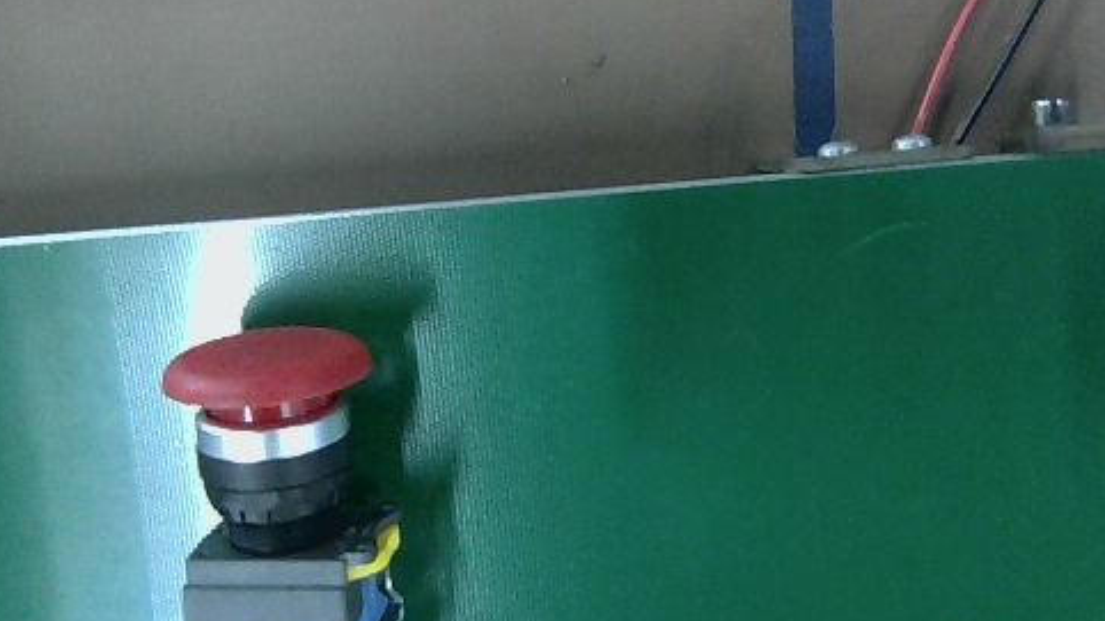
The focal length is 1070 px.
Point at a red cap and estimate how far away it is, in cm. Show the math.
Location: (264, 376)
Opposite edges: (163, 390), (373, 364)
Apparent span = √((373 - 163)² + (390 - 364)²) = 212 px
Real span ≈ 4.0 cm
Distance = focal length · real span / apparent span = 1070 · 4.0 / 212 = 20.2 cm
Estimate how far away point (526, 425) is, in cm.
22.3
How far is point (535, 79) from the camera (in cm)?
28.2
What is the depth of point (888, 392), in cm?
21.3
